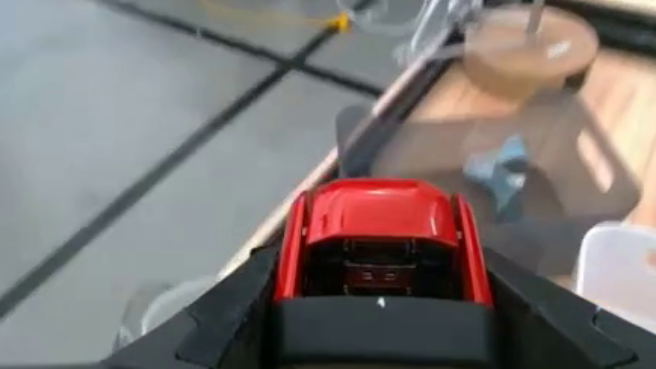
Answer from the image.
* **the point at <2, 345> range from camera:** 130.2 cm
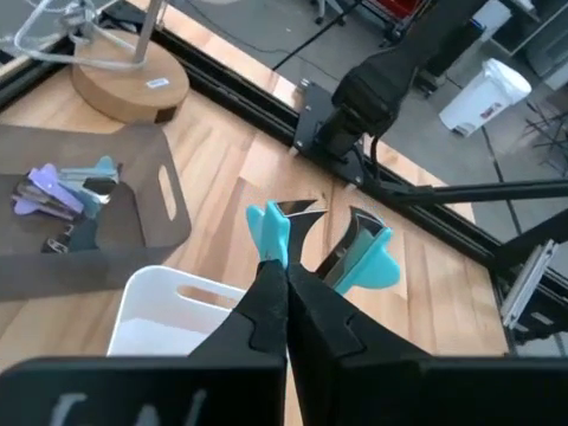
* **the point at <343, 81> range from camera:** 52.9 cm
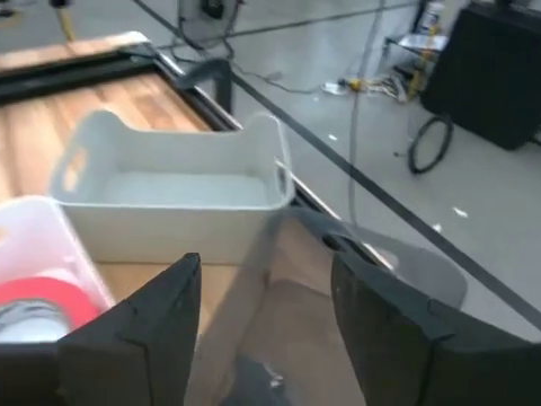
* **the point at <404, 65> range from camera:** 260.1 cm
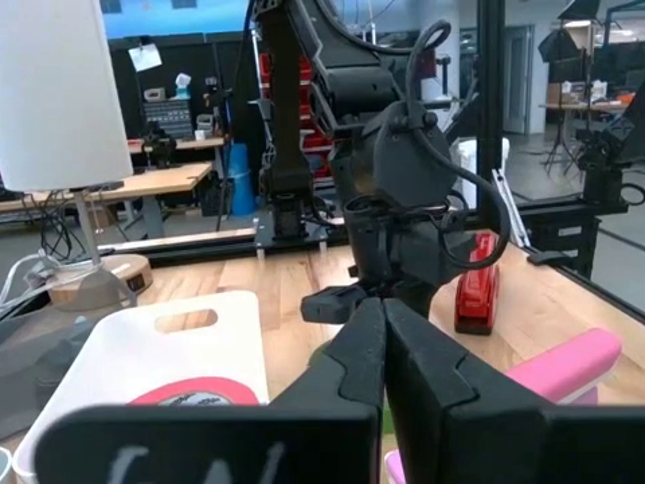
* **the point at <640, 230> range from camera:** 297.2 cm
